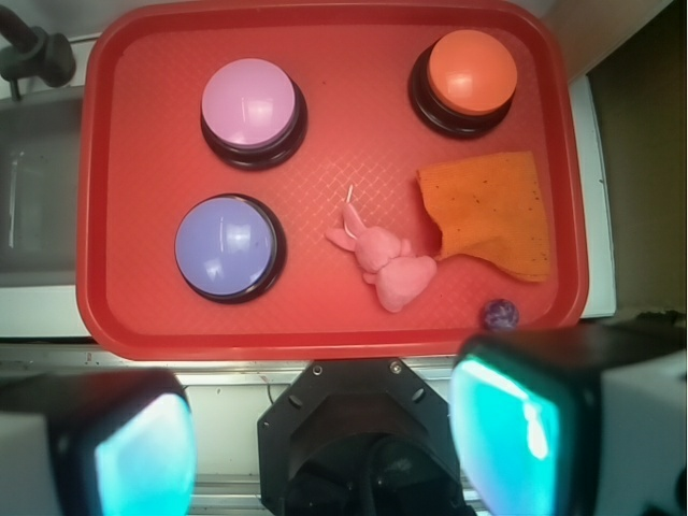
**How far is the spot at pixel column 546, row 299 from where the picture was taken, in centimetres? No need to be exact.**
29

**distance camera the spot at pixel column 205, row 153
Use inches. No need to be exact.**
11

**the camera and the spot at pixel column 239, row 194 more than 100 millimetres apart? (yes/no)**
yes

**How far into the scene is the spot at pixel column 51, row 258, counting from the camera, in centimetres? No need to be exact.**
29

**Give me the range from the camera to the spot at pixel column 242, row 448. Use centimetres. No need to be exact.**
28

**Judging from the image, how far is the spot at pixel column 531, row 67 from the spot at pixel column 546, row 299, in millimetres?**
206

